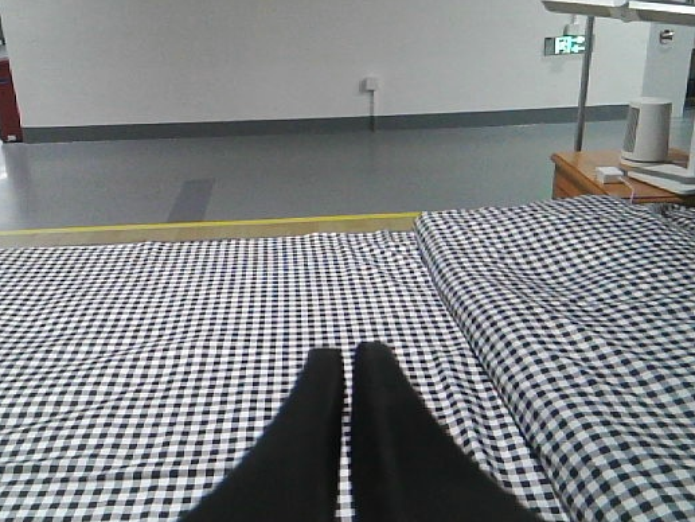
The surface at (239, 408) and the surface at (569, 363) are 43.2 centimetres apart.
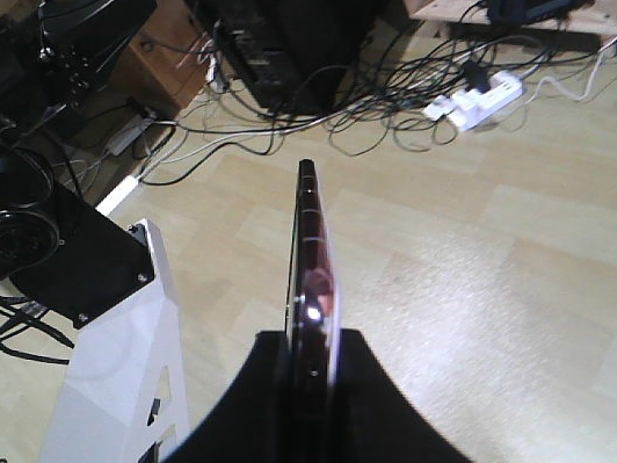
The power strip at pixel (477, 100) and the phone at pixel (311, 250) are 146.3 centimetres apart.
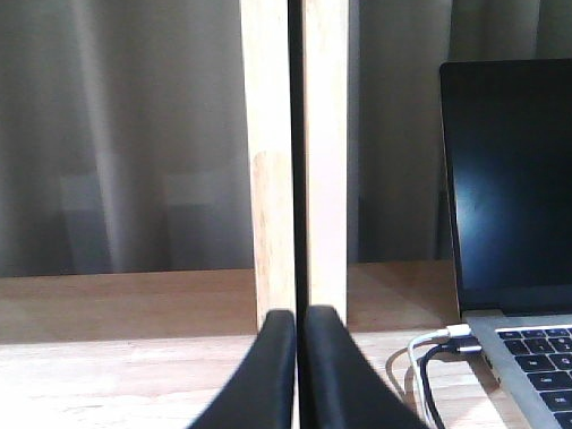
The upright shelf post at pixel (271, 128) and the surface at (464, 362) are 29.7 centimetres apart.
